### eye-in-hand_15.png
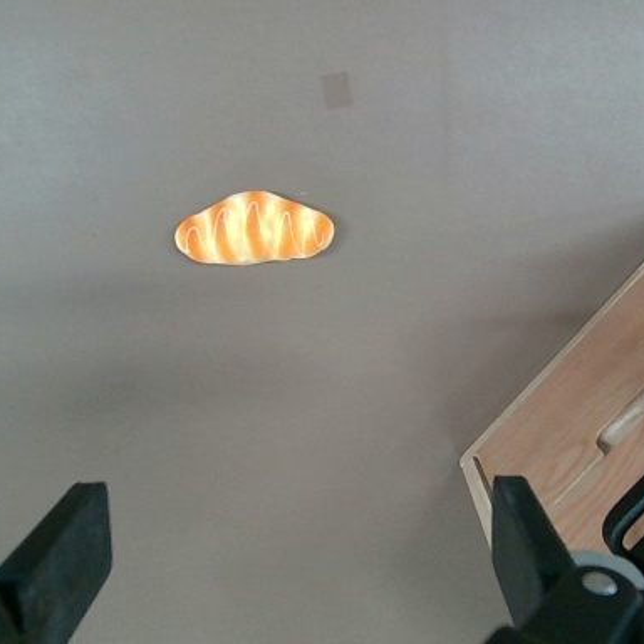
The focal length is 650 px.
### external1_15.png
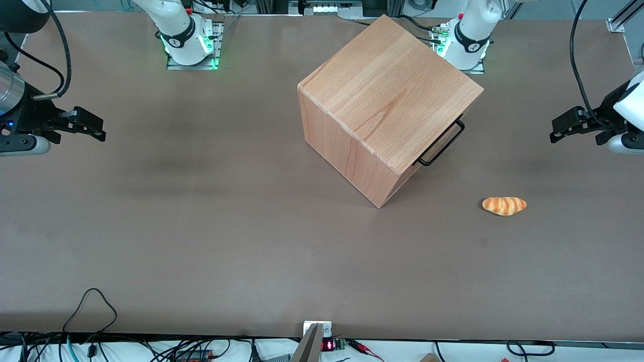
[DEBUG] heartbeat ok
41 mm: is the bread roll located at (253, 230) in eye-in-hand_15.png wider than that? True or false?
True
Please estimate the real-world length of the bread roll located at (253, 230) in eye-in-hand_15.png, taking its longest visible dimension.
132 mm
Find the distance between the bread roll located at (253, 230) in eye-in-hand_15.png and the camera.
539 mm
